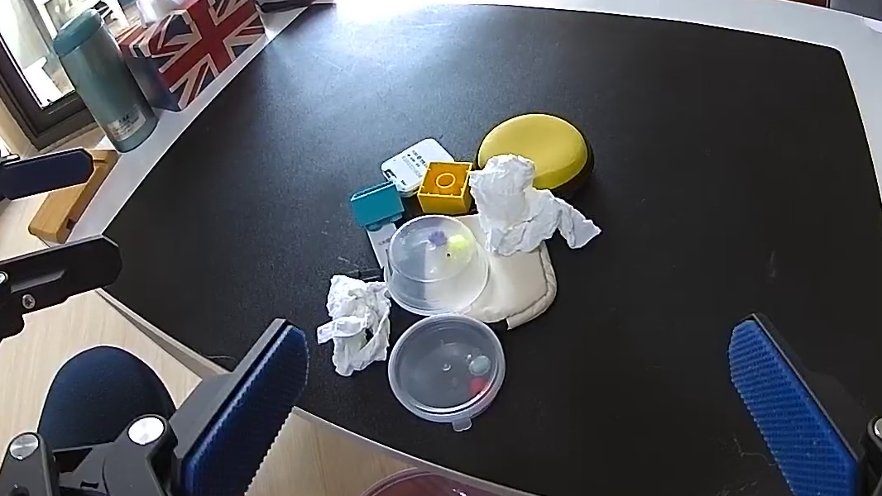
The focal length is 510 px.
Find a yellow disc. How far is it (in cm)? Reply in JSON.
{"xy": [545, 140], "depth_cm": 34.1}
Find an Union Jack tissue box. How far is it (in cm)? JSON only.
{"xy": [200, 39], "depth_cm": 48.3}
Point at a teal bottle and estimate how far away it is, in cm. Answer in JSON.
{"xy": [112, 76], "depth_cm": 40.2}
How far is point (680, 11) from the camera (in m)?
0.50
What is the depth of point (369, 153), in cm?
39.5
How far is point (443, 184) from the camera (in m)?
0.34
